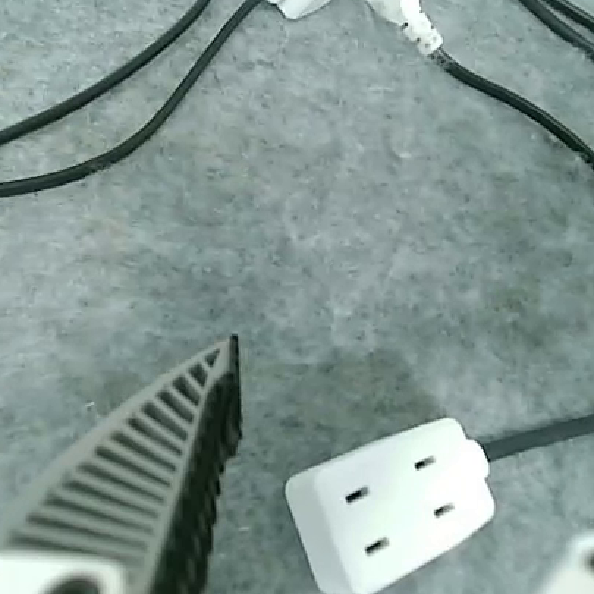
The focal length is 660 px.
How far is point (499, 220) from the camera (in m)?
0.235
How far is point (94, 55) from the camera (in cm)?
21.0
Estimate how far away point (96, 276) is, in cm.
18.2
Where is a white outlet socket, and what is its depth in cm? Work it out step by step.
Location: (390, 505)
Edges: (303, 546), (489, 469)
Span in pixels = sqrt((489 - 303)^2 + (546 - 469)^2) = 201 px
Actual span: about 5.2 cm
Depth = focal length * actual span / span in pixels = 660 * 5.2 / 201 = 17.1 cm
